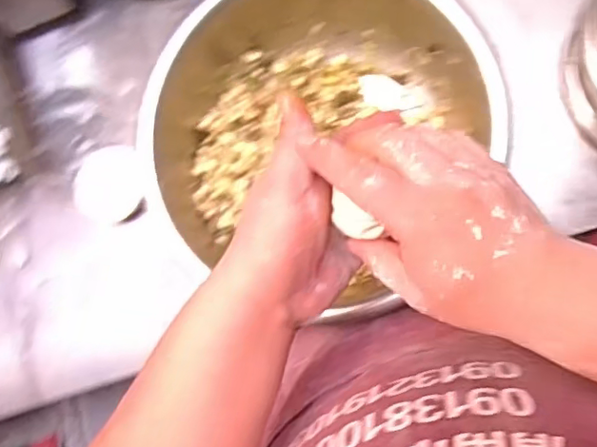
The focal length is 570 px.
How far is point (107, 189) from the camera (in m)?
0.623
